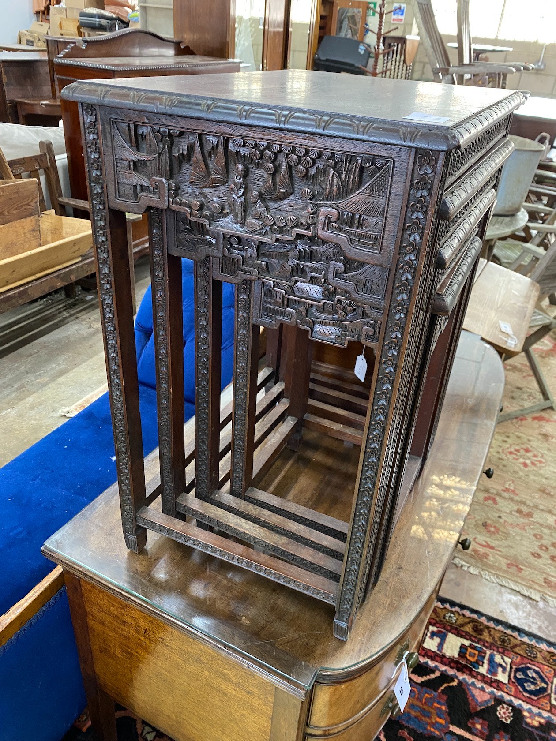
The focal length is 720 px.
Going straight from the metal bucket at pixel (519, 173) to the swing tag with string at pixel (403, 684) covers 170.2 cm.
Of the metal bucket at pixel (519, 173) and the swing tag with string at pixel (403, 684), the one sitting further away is the metal bucket.
